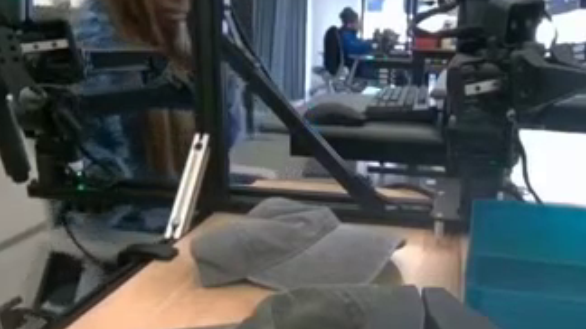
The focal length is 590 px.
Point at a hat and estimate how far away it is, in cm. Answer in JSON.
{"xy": [286, 250], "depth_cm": 58.3}
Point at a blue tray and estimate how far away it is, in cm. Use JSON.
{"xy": [579, 281], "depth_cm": 62.2}
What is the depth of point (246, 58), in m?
0.758
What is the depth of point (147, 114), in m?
0.851
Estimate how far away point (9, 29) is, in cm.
75.0
